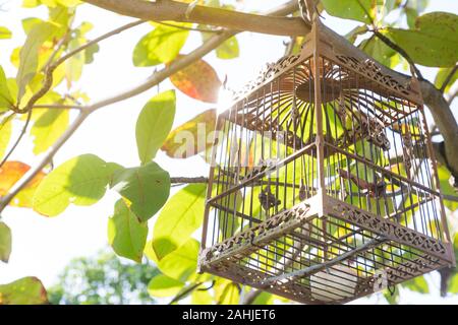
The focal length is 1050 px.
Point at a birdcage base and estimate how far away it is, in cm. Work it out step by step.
Position in the image: (325, 254)
Opposite edges: (201, 256), (449, 250)
Apparent size = √((449 − 201)² + (256 − 250)²) = 248 px
Real size ≈ 37.5 cm
Depth = focal length × real size / apparent size = 1050 × 37.5 / 248 = 158.8 cm
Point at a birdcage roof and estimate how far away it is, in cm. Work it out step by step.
Position in the image: (342, 59)
Opposite edges: (236, 91), (415, 79)
Apparent size = √((415 − 236)² + (91 − 79)²) = 179 px
Real size ≈ 28.5 cm
Depth = focal length × real size / apparent size = 1050 × 28.5 / 179 = 167.2 cm
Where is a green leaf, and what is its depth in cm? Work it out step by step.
Position in the image: (73, 185)
Opposite edges: (33, 206), (114, 164)
Apparent size = √((114 − 33)² + (206 − 164)²) = 91 px
Real size ≈ 14.7 cm
Depth = focal length × real size / apparent size = 1050 × 14.7 / 91 = 169.6 cm
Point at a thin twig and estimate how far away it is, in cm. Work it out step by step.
Position in the image: (63, 59)
Opposite edges: (15, 110), (144, 20)
Apparent size = √((144 − 15)² + (110 − 20)²) = 157 px
Real size ≈ 27.1 cm
Depth = focal length × real size / apparent size = 1050 × 27.1 / 157 = 181.2 cm
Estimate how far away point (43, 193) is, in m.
1.713
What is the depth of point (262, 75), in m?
1.678
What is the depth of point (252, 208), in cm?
194.2
